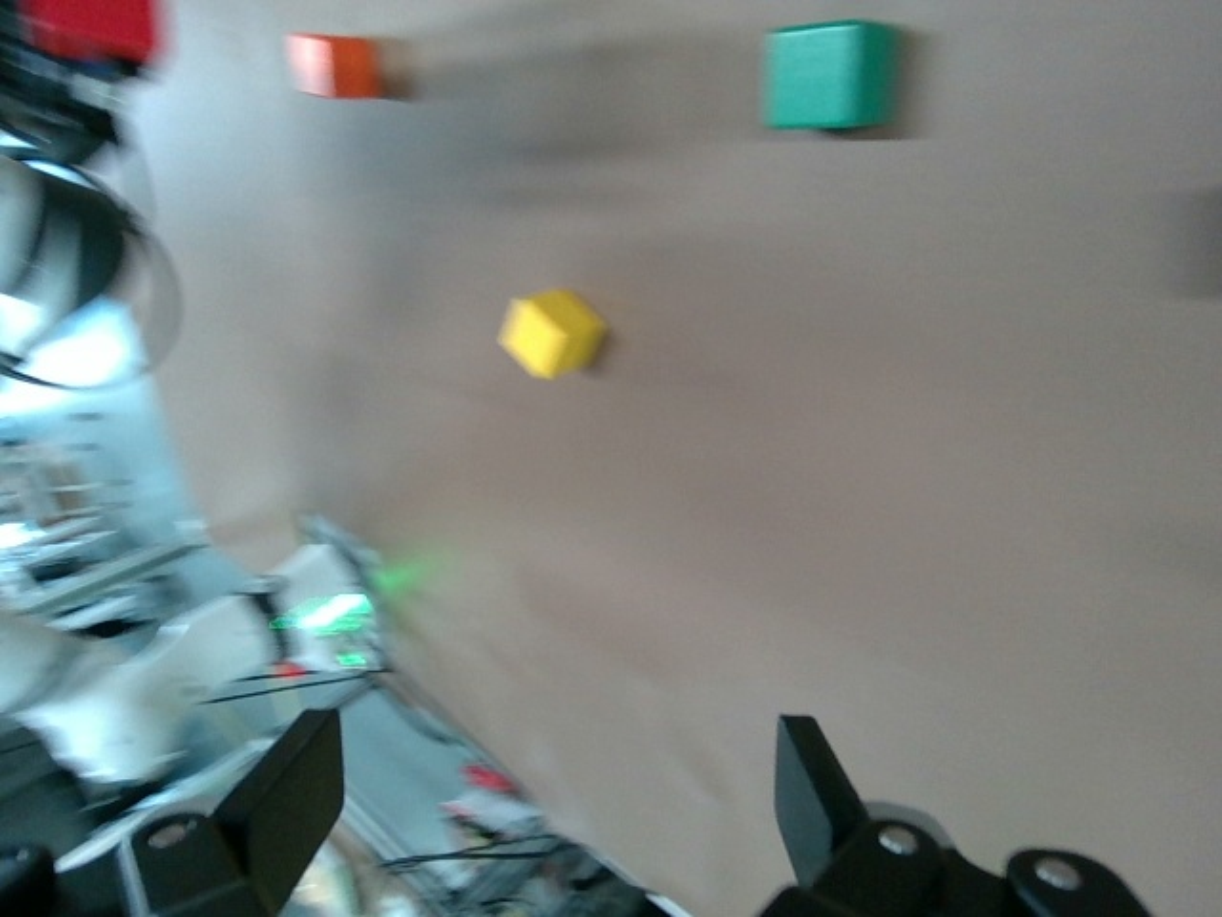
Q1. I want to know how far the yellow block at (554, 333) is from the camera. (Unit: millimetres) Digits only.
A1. 585

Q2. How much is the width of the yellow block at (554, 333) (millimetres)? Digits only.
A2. 83

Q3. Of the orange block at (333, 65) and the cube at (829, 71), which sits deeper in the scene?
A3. orange block

